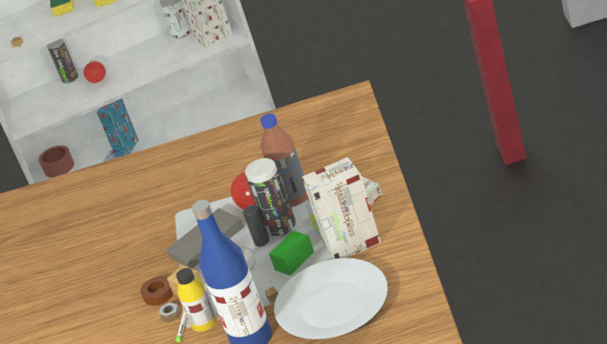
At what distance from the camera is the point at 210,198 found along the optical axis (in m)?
3.01

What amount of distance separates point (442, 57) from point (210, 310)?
6.997 ft

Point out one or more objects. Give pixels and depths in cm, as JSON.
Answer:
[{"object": "plate", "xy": [331, 298], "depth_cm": 266.7}, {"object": "cylinder", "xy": [255, 226], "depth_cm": 281.0}]

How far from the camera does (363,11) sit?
4984 mm

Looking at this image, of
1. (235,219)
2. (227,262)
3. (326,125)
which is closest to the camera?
(227,262)

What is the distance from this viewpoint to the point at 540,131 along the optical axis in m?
4.22

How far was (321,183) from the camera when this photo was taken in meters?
2.67

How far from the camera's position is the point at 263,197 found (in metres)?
2.79

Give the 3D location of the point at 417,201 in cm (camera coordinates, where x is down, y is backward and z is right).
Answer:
(8.1, -411.8, 30.9)

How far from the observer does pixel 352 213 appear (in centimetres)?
270.2

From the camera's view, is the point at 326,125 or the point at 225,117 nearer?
the point at 326,125

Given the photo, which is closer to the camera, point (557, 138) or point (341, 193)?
point (341, 193)

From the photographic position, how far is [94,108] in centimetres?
442.9

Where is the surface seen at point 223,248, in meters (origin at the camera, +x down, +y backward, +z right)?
(0.126, -2.503, -0.132)

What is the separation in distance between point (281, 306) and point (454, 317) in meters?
1.14

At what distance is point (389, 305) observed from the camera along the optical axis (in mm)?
2619

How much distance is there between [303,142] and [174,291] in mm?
466

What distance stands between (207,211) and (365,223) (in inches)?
14.66
